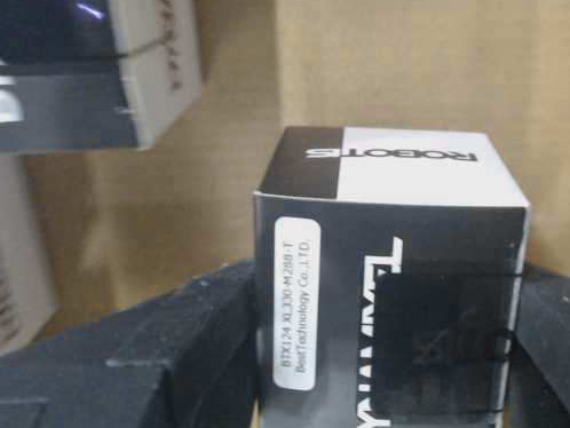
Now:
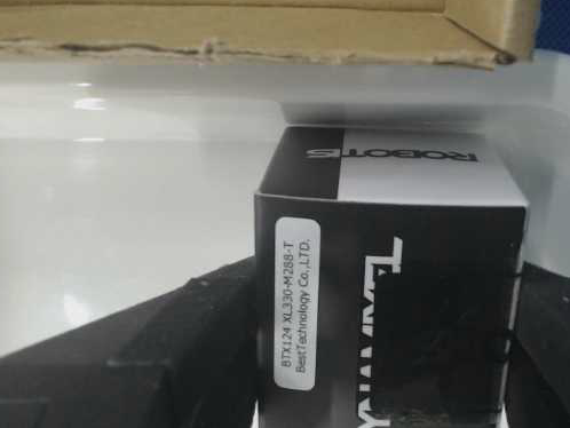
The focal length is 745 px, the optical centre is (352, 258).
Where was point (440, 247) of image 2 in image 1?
moved
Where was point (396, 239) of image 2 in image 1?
moved
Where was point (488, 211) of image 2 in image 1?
moved
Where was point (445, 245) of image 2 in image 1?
moved
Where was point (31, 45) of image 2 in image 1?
out of view
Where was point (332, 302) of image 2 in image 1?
moved
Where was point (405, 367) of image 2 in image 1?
moved
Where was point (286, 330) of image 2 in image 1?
moved
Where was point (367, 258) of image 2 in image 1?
moved
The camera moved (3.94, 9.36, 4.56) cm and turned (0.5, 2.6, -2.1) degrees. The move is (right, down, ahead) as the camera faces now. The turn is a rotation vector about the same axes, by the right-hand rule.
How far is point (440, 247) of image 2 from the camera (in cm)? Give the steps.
Same point in image 1: it moved, so can't triangulate
Depth ≈ 12.6 cm
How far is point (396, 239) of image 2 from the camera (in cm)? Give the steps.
Same point in image 1: it moved, so can't triangulate
Depth ≈ 12.6 cm
